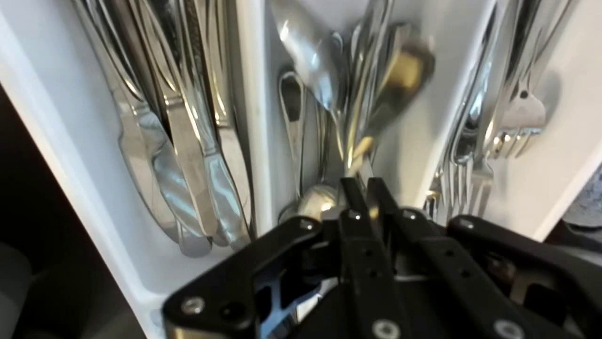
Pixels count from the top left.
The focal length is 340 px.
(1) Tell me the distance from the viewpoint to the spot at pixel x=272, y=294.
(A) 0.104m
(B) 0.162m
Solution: A
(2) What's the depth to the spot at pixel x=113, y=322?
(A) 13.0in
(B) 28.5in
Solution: A
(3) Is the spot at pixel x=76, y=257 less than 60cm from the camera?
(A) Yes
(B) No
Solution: A
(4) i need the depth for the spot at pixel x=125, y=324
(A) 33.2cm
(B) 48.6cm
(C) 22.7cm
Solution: A
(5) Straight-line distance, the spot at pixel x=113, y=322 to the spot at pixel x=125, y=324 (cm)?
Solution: 1.1cm
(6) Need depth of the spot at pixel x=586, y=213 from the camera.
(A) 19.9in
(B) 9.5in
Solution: B
